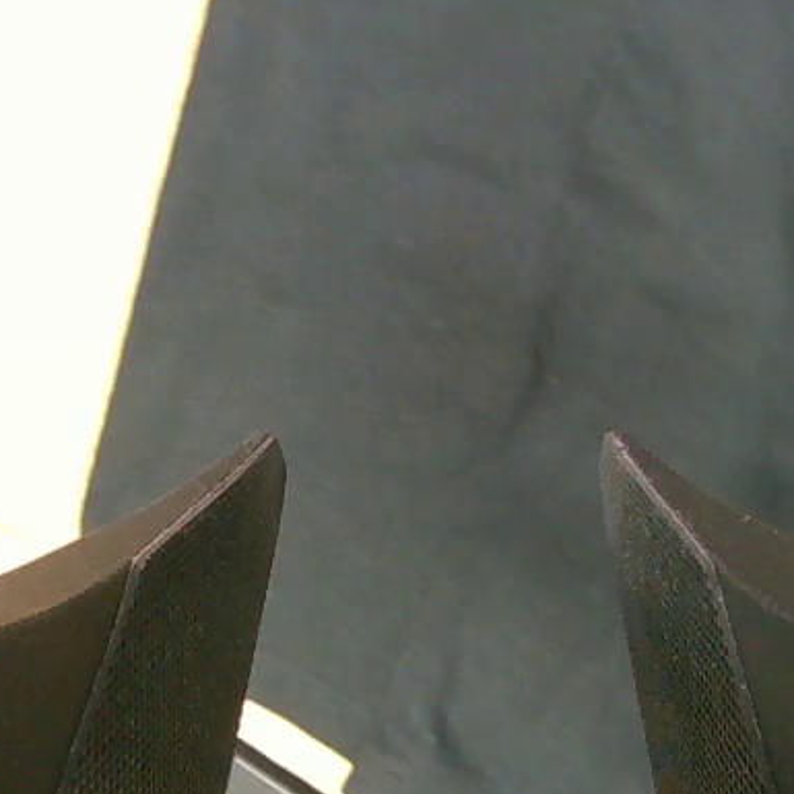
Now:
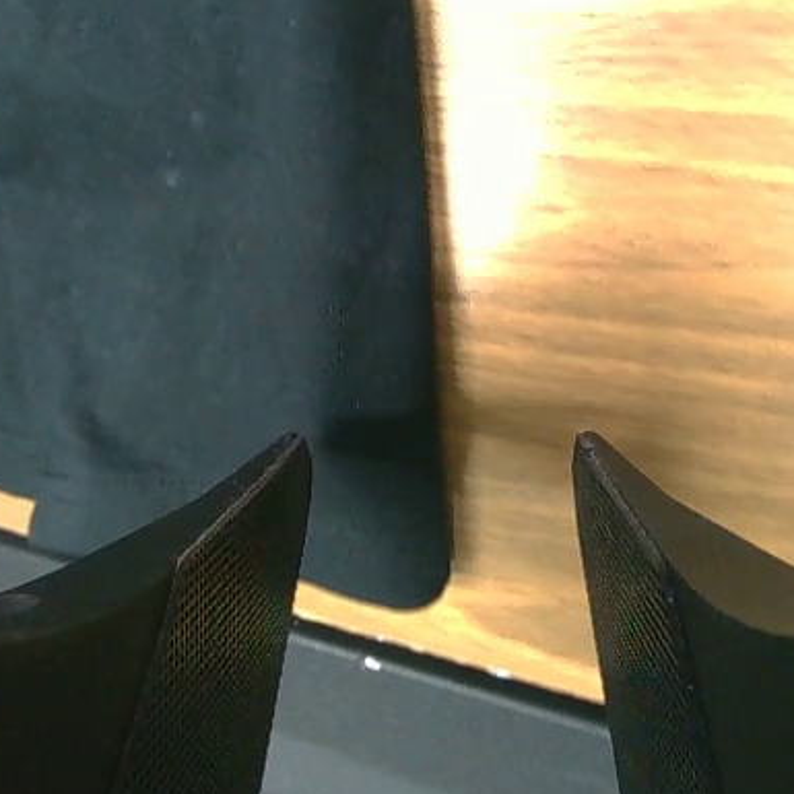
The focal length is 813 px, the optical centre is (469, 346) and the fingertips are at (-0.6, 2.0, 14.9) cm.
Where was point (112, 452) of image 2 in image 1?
[452, 754]
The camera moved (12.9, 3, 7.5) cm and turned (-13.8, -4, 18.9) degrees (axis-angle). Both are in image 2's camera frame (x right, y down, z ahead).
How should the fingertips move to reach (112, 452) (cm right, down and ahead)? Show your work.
Match in image 1: (452, 754)
Lens distortion: small
Without the rotation = (452, 754) rotated by (13.8, 4, -18.9) degrees = (600, 512)
Parallax in x = 600 - 112 = 488 px
Pixels from centre = 600 - 469 = 131 px
Depth = (focal length × move right - pixels from centre × move ahead) / parallax = (813 × 12.9 - 131 × 7.5) / 488 = (10487.7 - 982.5) / 488 = 9505.2 / 488 = 19.5 cm
Right of the camera = (x - centre x) × depth / focal length = (112 - 469) × 19.5 / 813 = -8.6 cm
Down from the camera = (y - centre y) × depth / focal length = (452 - 346) × 19.5 / 813 = 2.5 cm
Offset = (right, down, depth) - fingertips = (-8.6, 2.5, 19.5) - (-0.6, 2.0, 14.9) = (-8.0, 0.5, 4.6) cm
Between the fingers? no
